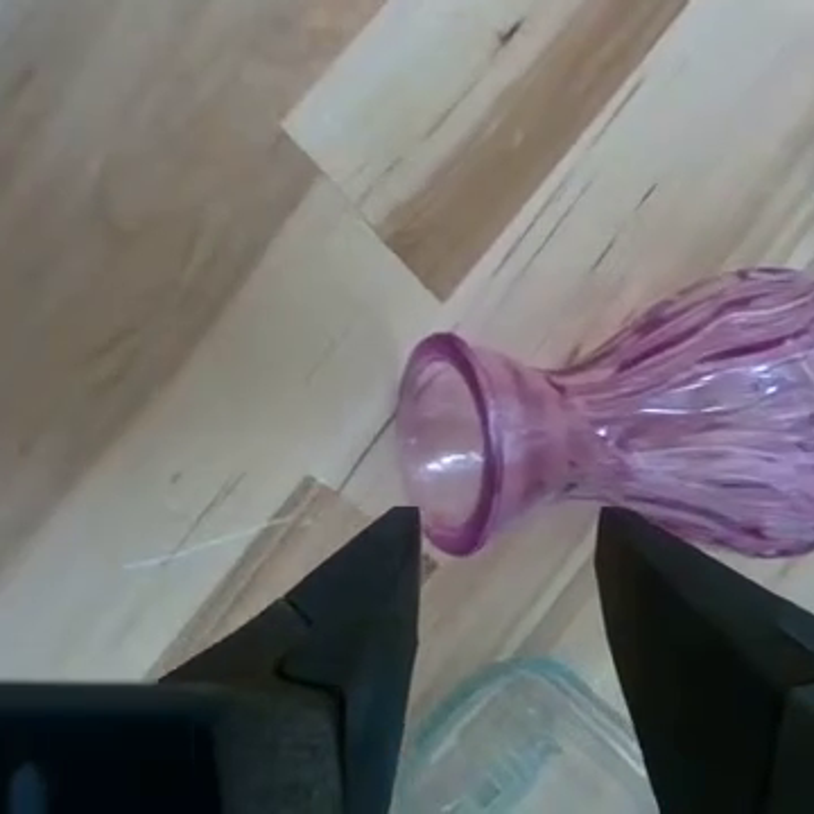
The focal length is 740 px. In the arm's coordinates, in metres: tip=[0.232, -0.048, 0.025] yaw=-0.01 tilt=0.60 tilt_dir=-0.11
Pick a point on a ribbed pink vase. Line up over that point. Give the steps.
Ribbed pink vase: pixel (742, 421)
Spot straight below the gripper: (449, 489)
Offset right in the image ~ 0.055 m
Offset up in the image ~ 0.006 m
Image right, in the arm's axes = (cos(yaw), sin(yaw)) = (cos(-0.01), sin(-0.01)) = (1.000, -0.010)
Image up, in the arm's axes = (-sin(yaw), cos(yaw)) = (0.010, 1.000)
Move = offset right * image right + offset up * image up = 0.055 * (1.000, -0.010) + 0.006 * (0.010, 1.000) = (0.055, 0.005) m
Target = tip + move = (0.232, -0.048) + (0.055, 0.005) = (0.287, -0.043) m
Length of the move = sqrt(0.055**2 + 0.005**2) = 0.055 m
Lined up before the move (within 0.02 m)? 0.055 >= 0.02, so no
